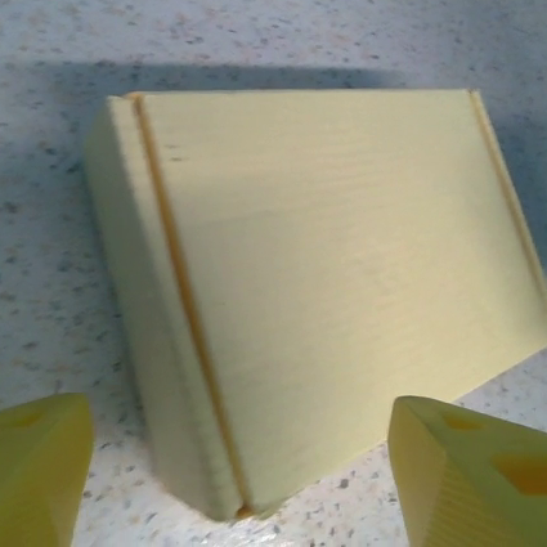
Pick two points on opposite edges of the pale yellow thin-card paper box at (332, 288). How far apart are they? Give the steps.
Real size ≈ 10.1 cm
Edges: (286, 91), (369, 447)
Size in the image = √((369 - 286)² + (447 - 91)²) = 366 px
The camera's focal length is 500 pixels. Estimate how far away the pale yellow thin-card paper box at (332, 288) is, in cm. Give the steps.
Depth = focal length × real size / size in the image = 500 × 10.1 / 366 = 13.8 cm
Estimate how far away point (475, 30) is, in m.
0.289
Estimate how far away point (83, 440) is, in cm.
9.0
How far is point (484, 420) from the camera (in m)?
0.078
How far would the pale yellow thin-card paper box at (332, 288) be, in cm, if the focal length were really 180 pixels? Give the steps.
Depth = focal length × real size / size in the image = 180 × 10.1 / 366 = 5.0 cm
